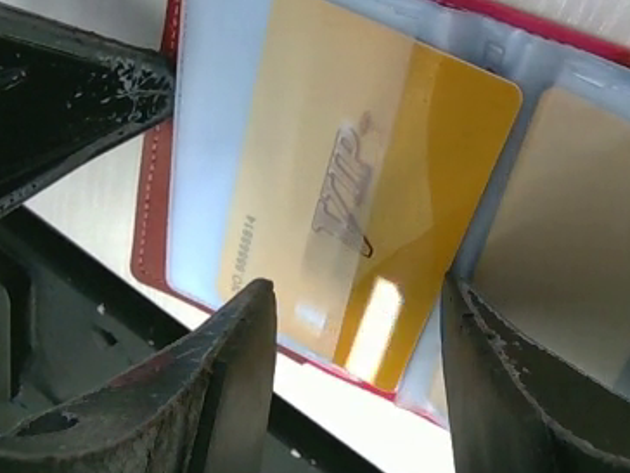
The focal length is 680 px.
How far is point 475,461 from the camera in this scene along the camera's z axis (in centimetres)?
10.2

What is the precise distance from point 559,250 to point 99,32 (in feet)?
0.437

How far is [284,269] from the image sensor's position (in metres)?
0.170

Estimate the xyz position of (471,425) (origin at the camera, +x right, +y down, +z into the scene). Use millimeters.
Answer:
(24, 29, 105)

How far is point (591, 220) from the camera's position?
12.5 centimetres

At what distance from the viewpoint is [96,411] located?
81 millimetres

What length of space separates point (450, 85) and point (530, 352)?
0.055m

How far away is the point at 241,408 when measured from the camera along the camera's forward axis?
4.16 inches

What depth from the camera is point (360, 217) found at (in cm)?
15.2

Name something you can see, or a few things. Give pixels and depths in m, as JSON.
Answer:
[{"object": "gold card", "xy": [369, 184], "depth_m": 0.147}]

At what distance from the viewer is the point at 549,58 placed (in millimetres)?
119

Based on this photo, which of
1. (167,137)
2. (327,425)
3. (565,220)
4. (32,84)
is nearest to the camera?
(565,220)

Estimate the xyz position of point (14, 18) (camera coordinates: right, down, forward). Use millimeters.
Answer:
(-64, -47, 147)

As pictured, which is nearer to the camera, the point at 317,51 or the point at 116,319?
the point at 317,51

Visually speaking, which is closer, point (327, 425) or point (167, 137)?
point (167, 137)

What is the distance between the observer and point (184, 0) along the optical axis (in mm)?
155

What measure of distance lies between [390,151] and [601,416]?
0.077m

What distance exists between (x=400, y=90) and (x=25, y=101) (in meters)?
0.082
